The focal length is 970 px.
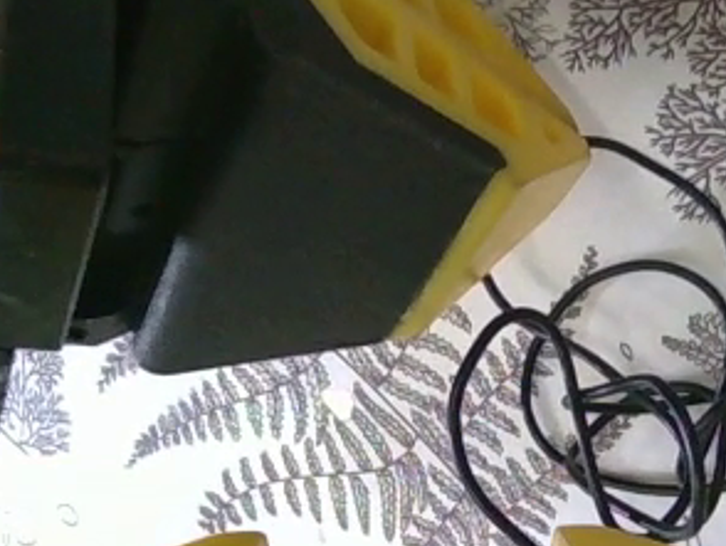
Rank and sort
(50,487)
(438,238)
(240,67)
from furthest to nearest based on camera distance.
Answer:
(50,487)
(438,238)
(240,67)

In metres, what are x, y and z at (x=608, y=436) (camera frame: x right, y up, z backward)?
(0.042, -0.028, -0.167)

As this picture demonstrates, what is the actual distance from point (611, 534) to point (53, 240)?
0.180 feet

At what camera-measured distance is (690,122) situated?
15.9cm

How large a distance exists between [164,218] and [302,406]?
0.08 m

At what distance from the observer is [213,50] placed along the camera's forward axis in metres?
0.10

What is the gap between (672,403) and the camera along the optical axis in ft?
0.52

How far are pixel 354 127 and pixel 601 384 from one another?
8.2 cm

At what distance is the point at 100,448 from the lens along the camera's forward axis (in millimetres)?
218

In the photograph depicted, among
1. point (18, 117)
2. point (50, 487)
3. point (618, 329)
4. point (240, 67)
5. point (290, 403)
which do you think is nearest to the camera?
point (18, 117)

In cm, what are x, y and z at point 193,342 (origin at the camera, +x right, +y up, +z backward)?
(-2.3, -0.9, -13.2)

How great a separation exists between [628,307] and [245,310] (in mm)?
71

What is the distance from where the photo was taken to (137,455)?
0.21 meters

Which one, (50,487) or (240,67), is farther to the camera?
(50,487)

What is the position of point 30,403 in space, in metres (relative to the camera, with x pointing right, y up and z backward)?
(-0.076, -0.030, -0.227)

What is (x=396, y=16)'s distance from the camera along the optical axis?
0.12m

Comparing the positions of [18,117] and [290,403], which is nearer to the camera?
[18,117]

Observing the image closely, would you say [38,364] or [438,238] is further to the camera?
[38,364]

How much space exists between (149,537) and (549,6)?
138mm

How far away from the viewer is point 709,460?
15.8 cm

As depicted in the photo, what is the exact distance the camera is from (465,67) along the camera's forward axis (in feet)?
0.42

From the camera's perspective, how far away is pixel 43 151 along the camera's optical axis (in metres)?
0.07

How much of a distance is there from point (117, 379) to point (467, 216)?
4.70 inches
